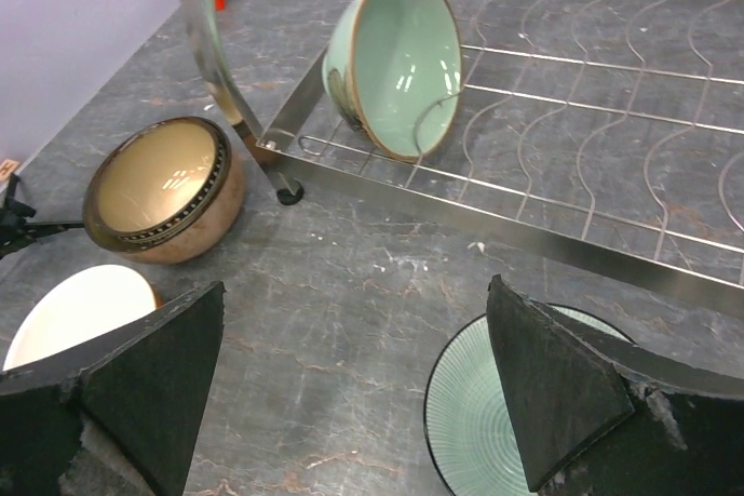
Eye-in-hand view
Question: i need the depth for the brown bowl at [165, 187]
Roughly is fine.
Answer: Approx. 388 mm

Question: Width across the brown bowl at [165, 187], please. Roughly is fine.
Answer: Approx. 125 mm

Question: Let me know the depth of the smooth pale green bowl at [391, 61]. Roughly is fine.
Answer: Approx. 333 mm

